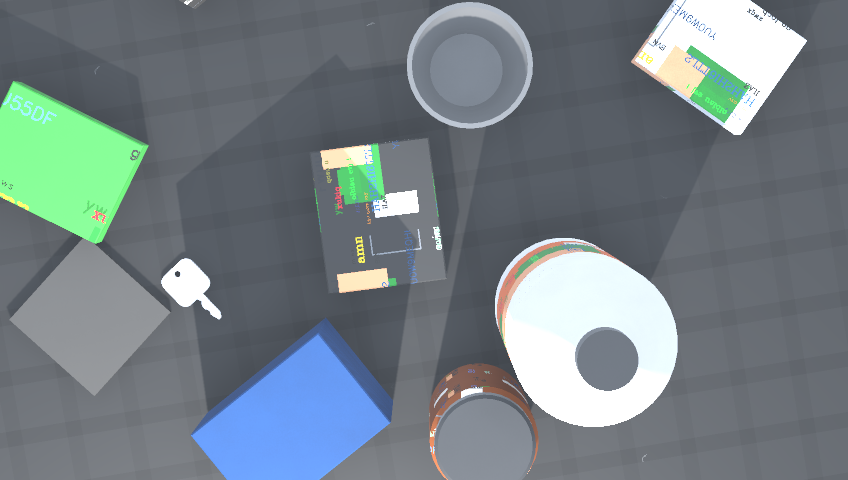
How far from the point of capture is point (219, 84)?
130.3 centimetres

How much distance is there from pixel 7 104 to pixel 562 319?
1.389ft

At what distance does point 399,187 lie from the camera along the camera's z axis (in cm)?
127.8

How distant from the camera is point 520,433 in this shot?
1.170 meters

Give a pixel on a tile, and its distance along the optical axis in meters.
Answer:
[90,315], 1.305 meters

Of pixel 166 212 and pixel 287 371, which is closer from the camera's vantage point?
pixel 287 371

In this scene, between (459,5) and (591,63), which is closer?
(459,5)

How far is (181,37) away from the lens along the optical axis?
130.2cm

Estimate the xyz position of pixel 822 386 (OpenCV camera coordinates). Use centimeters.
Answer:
(25.5, 9.4, 131.4)

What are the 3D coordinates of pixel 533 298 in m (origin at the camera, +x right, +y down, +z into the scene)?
(0.057, 0.031, 1.071)

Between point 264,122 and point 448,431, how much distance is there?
0.838ft

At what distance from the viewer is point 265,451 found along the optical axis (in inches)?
47.88

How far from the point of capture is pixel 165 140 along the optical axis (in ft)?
4.282

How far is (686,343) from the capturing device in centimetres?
131.3

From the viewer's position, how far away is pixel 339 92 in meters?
1.304

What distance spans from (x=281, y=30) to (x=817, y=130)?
0.347 m

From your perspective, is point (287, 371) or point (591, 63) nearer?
point (287, 371)

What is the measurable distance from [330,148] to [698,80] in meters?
0.236
